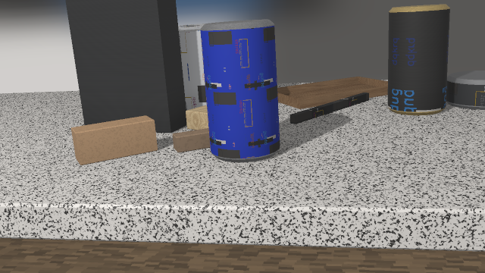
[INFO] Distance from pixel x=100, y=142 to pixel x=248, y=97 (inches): 6.0 inches
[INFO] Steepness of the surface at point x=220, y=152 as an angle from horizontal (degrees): 89°
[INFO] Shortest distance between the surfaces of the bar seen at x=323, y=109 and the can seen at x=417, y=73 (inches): 1.9 inches
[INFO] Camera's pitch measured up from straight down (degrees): 75°
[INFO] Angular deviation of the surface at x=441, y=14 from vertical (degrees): 0°
